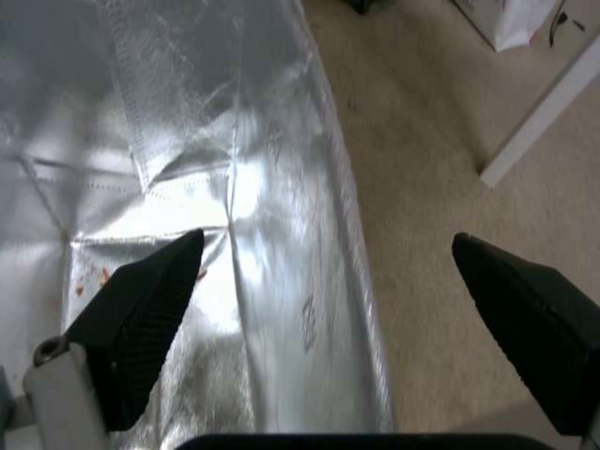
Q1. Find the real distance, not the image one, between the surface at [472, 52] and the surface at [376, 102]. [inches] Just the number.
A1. 15.9

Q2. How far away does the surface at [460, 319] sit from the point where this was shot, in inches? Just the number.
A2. 16.5

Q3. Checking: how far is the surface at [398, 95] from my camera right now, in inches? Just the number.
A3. 25.5

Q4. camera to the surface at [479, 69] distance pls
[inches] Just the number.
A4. 31.1

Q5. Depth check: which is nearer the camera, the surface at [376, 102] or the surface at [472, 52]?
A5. surface at [376, 102]

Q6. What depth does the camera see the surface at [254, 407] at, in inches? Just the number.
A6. 13.0

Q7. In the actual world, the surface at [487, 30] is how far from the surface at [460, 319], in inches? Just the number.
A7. 29.8

